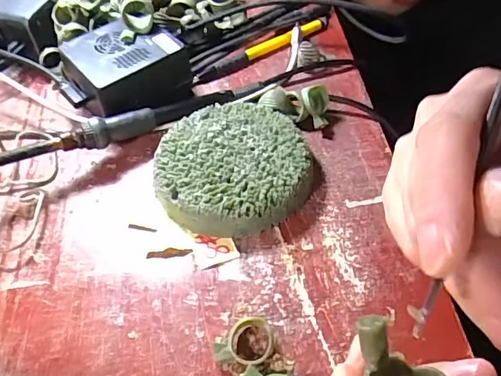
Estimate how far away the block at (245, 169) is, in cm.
31.2
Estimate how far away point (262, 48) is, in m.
0.404
